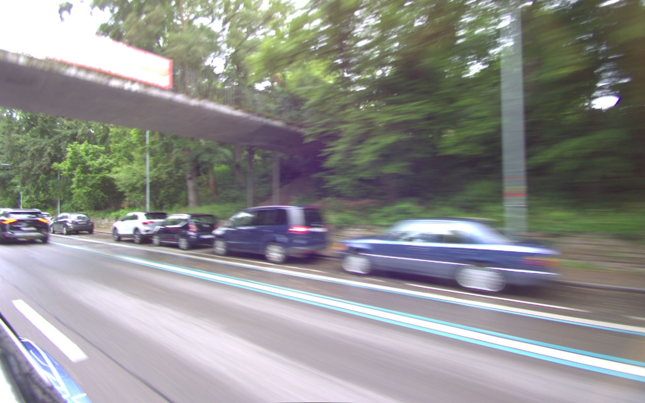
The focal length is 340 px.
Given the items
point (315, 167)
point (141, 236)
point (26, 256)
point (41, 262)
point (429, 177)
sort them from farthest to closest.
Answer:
point (315, 167) > point (141, 236) > point (429, 177) > point (26, 256) > point (41, 262)

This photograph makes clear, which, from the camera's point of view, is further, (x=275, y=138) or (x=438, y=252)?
(x=275, y=138)

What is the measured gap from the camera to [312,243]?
9.81 meters

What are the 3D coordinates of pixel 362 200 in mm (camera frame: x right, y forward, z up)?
(2218, 16355, -29)

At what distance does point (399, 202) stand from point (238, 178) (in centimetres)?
1979

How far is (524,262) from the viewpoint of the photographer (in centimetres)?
596

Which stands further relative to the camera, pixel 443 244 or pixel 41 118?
pixel 41 118

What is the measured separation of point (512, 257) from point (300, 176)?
1825cm

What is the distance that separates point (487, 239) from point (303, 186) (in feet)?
49.8

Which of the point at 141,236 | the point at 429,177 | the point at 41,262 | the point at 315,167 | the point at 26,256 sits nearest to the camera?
the point at 41,262

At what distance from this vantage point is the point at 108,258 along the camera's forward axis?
36.4 ft

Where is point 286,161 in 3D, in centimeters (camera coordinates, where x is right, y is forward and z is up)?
(-214, 2289, 260)

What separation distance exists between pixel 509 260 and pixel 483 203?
5.48 metres

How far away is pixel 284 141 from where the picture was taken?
55.7 ft

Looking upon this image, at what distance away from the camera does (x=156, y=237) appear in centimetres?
1494

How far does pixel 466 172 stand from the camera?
45.4 feet

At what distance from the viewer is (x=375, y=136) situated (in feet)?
40.9

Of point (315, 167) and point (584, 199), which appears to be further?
point (315, 167)

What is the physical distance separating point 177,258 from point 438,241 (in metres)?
8.70

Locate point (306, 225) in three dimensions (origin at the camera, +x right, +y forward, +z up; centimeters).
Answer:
(-32, 986, -72)

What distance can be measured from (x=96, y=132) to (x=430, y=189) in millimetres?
37690

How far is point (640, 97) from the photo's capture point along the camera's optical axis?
25.5ft

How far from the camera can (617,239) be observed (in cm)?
812
